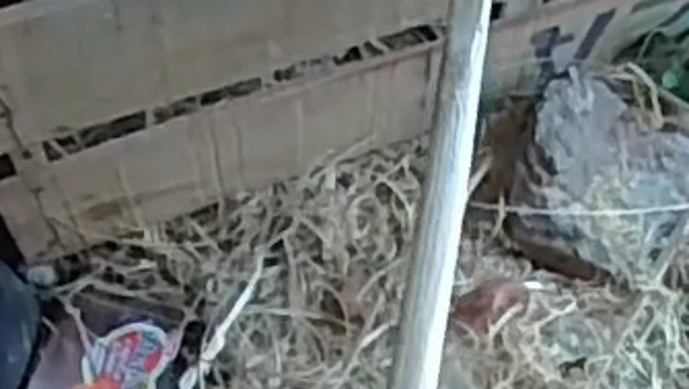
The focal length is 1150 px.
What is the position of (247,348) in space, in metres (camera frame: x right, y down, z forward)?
(-0.048, 0.077, 0.577)

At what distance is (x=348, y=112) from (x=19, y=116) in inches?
6.86

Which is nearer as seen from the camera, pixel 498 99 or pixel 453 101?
pixel 453 101

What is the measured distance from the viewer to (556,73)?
625 mm

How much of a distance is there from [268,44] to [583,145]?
190 millimetres

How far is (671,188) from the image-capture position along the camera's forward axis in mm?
611

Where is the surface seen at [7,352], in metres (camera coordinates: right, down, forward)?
(-0.162, 0.076, 0.551)

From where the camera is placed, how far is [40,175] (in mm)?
529

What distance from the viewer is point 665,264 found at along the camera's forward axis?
0.60 m

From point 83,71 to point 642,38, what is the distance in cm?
31.6

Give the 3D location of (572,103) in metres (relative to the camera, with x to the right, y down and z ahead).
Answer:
(0.117, -0.047, 0.593)

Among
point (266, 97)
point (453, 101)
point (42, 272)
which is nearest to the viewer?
point (453, 101)

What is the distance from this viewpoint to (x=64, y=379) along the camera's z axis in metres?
0.57

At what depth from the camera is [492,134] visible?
2.062ft

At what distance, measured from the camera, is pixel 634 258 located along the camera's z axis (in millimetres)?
597

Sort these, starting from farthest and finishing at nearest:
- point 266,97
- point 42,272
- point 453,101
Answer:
point 42,272 → point 266,97 → point 453,101

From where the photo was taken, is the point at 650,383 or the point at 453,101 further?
the point at 650,383

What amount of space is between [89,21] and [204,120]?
13.0cm

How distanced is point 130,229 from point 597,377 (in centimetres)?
25.0

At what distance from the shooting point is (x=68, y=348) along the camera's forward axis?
22.44 inches

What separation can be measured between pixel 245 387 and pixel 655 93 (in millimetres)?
267

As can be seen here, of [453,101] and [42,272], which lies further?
[42,272]

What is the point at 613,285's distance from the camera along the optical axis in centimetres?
59.2
